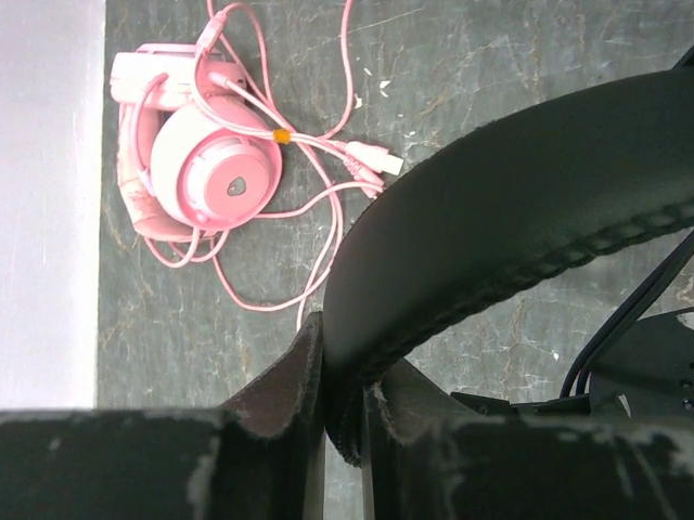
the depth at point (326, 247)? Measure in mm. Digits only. 388
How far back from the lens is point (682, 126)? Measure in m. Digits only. 0.066
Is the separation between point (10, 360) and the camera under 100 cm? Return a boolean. true
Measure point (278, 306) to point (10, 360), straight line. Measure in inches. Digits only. 16.2
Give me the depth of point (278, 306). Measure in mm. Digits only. 424
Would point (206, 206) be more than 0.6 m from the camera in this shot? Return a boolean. false
